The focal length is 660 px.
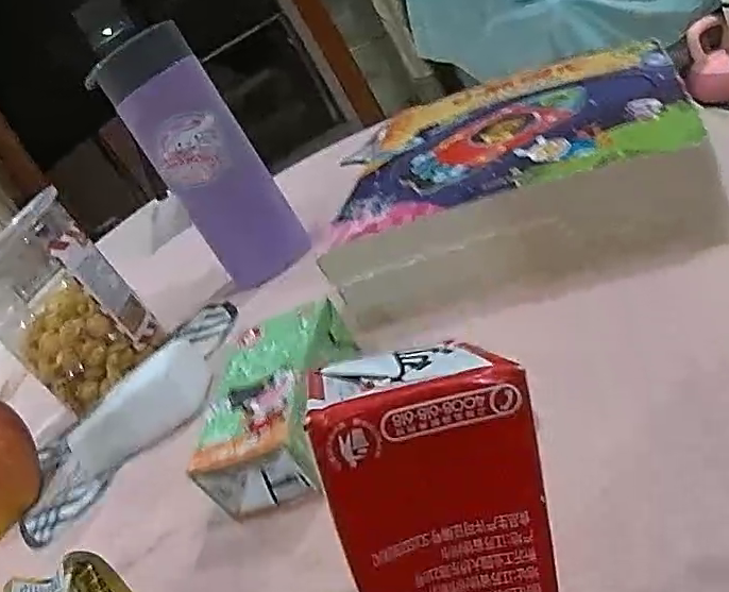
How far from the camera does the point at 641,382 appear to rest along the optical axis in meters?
0.193

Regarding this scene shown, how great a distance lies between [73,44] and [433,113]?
346.3 centimetres

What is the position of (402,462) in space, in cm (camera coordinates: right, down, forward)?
(0.5, 2.2, 8.6)

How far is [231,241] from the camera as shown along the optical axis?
1.470 ft

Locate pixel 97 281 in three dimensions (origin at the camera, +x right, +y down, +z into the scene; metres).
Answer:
(-0.184, -0.020, 0.429)

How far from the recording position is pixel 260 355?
271mm

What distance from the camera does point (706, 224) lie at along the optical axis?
0.789 ft

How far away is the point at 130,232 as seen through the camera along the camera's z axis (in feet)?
6.282

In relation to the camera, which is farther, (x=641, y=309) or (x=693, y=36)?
(x=693, y=36)

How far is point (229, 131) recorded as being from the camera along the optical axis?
427mm

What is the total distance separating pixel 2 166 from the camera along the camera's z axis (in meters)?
2.404

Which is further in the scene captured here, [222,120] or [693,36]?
[693,36]

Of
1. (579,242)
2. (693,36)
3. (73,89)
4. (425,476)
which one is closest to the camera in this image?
(425,476)

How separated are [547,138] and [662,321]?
0.375 feet

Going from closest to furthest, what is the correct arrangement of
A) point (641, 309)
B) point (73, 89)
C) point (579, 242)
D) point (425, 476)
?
point (425, 476), point (641, 309), point (579, 242), point (73, 89)

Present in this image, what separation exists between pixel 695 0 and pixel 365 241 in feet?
5.561

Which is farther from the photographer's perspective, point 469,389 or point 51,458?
point 51,458

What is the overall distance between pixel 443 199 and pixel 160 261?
0.480 metres

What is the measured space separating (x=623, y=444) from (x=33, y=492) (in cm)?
37.2

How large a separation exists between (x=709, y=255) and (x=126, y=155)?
3906 mm

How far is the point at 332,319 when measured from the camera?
0.930 ft

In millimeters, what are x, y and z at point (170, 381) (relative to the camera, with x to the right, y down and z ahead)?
(-99, 39, 324)

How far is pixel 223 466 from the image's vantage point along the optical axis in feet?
0.739
